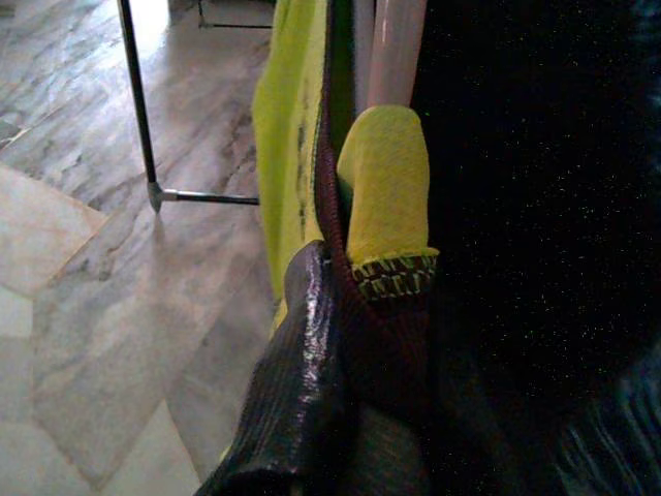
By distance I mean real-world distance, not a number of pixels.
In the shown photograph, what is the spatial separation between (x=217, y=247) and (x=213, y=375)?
0.272m

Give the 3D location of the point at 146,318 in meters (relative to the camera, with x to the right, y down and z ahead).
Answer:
(-0.352, 0.145, 0.795)

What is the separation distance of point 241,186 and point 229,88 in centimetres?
34.6

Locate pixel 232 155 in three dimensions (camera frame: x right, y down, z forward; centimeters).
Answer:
(-24.3, -21.8, 104.1)

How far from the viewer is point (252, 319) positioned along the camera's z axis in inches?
32.20

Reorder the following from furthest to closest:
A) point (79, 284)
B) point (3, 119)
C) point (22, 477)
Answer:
point (3, 119) → point (79, 284) → point (22, 477)

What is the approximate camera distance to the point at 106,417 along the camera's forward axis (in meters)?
0.697

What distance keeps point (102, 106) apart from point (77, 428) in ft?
2.536

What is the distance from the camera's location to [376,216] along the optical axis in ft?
0.222

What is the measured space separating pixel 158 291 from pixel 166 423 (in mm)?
250

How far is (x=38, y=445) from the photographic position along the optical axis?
66.5cm

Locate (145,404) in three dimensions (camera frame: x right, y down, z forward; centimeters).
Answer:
(-31.9, 27.8, 71.6)

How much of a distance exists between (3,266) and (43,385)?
0.884 feet

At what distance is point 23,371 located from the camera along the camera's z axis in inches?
28.33

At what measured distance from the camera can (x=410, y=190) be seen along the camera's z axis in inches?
2.74

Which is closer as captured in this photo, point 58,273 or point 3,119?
point 58,273

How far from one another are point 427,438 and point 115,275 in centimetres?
89.4

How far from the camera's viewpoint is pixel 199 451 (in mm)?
687

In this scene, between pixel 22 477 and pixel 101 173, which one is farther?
pixel 101 173

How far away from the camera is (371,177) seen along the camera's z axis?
0.231ft

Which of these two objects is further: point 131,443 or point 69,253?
point 69,253

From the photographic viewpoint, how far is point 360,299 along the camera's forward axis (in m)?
0.062

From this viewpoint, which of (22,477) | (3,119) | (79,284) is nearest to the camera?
(22,477)
